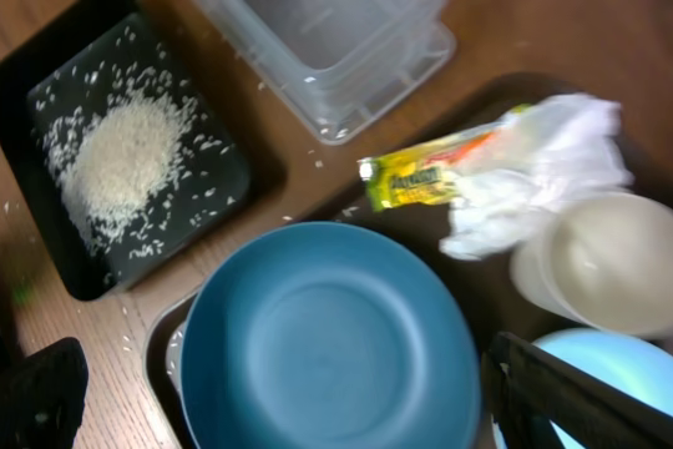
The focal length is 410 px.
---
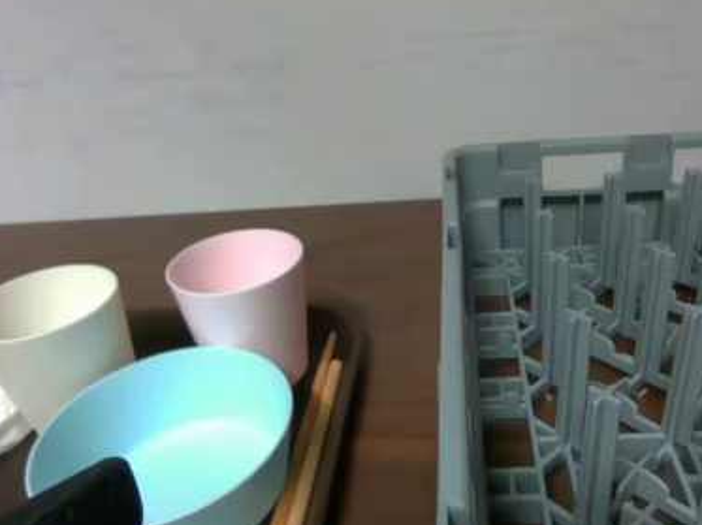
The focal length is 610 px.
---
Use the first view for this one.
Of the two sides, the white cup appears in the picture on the right.
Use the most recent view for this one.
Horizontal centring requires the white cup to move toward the right.
